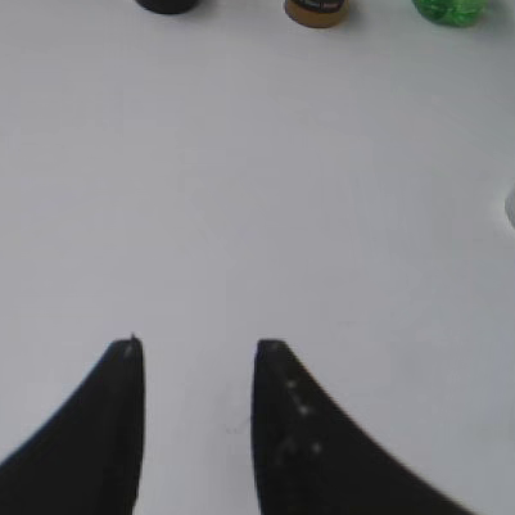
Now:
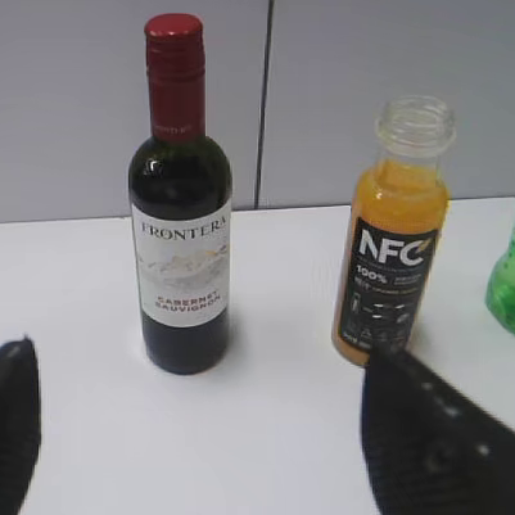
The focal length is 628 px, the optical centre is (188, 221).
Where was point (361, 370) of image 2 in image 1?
[304, 29]
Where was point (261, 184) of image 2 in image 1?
out of view
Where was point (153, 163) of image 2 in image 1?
out of view
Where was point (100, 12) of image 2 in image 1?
out of view
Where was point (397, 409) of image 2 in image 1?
on the gripper
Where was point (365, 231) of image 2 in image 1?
out of view
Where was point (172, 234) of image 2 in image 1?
out of view
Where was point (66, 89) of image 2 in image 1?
out of view
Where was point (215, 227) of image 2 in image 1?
out of view
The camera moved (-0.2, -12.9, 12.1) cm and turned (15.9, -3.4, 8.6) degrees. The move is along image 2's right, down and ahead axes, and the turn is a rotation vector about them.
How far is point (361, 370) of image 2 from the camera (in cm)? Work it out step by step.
Same point in image 1: (304, 29)
Lens distortion: small
With the camera's turn undone = (304, 29) rotated by (-15.9, 3.4, -8.6) degrees = (320, 190)
Parallax in y = 190 - 370 = -180 px
Pixels from centre = 190 - 221 = -31 px
Depth = (focal length * move down - pixels from centre * move ahead) / parallax = (628 * (-12.9) - (-31) * 12.1) / (-180) = (-8101.2 - (-375.1)) / (-180) = -7726.1 / (-180) = 42.9 cm
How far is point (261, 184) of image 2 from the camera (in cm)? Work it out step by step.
Same point in image 1: out of view, so can't triangulate
Depth ≈ 60.1 cm
